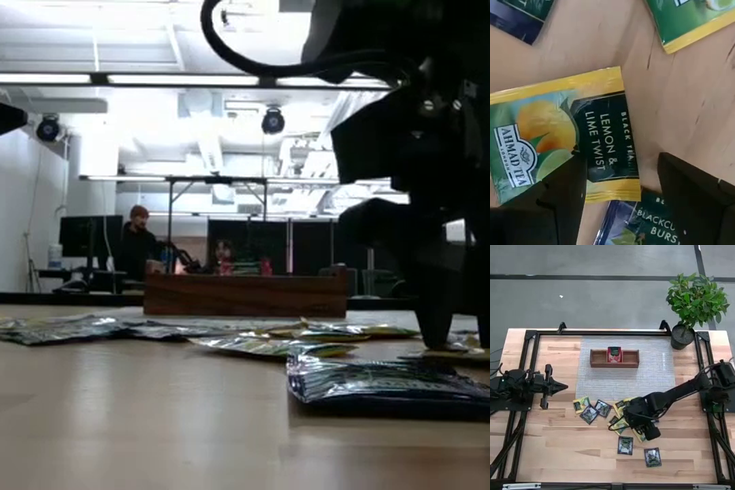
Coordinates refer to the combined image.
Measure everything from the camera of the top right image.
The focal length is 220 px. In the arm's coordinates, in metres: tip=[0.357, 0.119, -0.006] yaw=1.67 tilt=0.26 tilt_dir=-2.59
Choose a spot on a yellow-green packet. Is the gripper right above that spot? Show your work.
Yellow-green packet: pixel (557, 144)
Spot straight below the gripper: (626, 160)
Offset right in the image ~ -0.034 m
Offset up in the image ~ 0.008 m
Image right, in the arm's axes = (cos(yaw), sin(yaw)) = (cos(1.67), sin(1.67)) = (-0.099, 0.995)
Image up, in the arm's axes = (-sin(yaw), cos(yaw)) = (-0.995, -0.099)
Move = offset right * image right + offset up * image up = -0.034 * (-0.099, 0.995) + 0.008 * (-0.995, -0.099) = (-0.005, -0.035) m
Target = tip + move = (0.357, 0.119) + (-0.005, -0.035) = (0.352, 0.084) m
Distance to move = sqrt((-0.005)**2 + (-0.035)**2) = 0.035 m
Lined up (within 0.02 m)? 0.035 >= 0.02, so no
